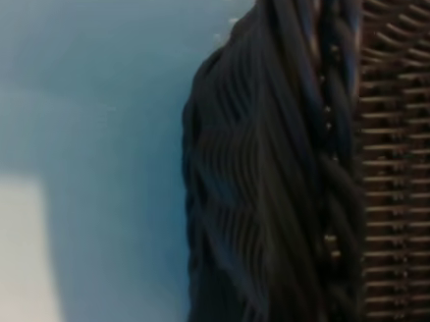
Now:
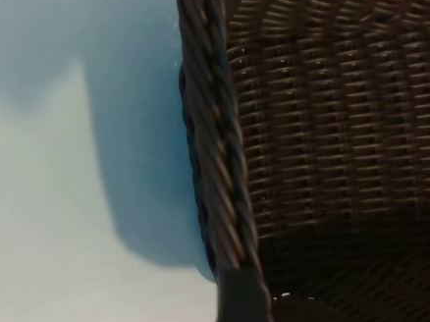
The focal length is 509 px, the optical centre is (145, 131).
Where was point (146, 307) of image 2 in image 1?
out of view
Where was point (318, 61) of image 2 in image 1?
out of view
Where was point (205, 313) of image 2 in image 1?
out of view
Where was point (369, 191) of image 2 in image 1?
out of view
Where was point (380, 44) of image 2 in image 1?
out of view
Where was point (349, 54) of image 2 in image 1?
out of view
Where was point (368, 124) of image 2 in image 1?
out of view
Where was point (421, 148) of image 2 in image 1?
out of view
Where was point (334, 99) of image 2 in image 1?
out of view
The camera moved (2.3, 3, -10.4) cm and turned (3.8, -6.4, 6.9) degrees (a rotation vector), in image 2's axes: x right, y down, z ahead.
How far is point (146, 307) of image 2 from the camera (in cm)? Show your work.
Same point in image 1: out of view, so can't triangulate
Depth by eye ≈ 21.4 cm
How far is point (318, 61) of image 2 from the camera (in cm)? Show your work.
Same point in image 1: out of view, so can't triangulate
Depth by eye ≈ 22.7 cm
